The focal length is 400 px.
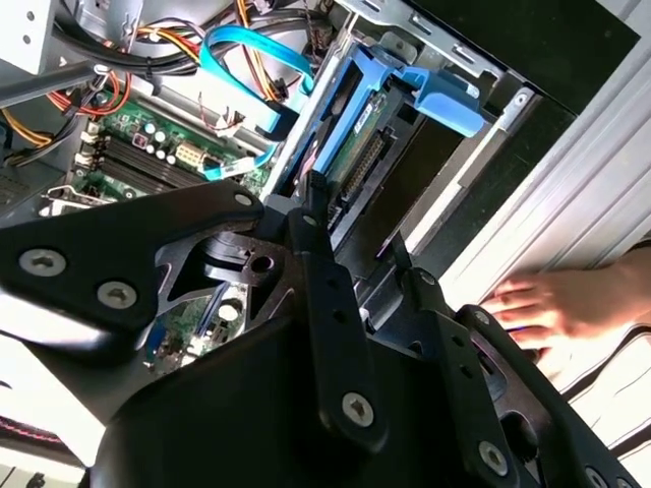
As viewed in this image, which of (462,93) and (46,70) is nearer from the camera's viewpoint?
(462,93)

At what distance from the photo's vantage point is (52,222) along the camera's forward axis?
0.07m

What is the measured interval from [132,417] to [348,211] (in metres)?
0.10

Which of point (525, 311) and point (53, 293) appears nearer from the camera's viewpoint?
point (53, 293)

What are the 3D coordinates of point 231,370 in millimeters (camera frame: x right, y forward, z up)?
(-16, 69, -22)

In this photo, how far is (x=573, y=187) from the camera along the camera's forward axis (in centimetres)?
37.7

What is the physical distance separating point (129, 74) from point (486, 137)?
26.1cm

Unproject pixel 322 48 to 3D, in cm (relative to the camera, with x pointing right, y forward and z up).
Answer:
(-0.1, 28.6, 13.9)

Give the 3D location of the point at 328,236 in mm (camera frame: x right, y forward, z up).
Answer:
(1, 118, 2)

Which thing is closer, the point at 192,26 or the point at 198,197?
the point at 198,197

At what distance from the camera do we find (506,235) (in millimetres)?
403

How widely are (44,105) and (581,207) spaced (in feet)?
1.61

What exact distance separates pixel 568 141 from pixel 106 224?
1.278 ft

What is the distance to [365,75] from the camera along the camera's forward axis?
15.5 centimetres

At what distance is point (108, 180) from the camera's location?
1.165 ft

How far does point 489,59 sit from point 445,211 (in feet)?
0.24

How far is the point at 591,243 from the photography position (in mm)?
405

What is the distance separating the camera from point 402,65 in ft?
0.48

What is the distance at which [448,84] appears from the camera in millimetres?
121

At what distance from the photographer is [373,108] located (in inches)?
5.53

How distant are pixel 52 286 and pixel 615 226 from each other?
47.0 cm

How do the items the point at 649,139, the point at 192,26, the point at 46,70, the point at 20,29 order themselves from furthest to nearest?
the point at 649,139 → the point at 192,26 → the point at 46,70 → the point at 20,29

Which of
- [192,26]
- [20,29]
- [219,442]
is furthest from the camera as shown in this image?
[192,26]
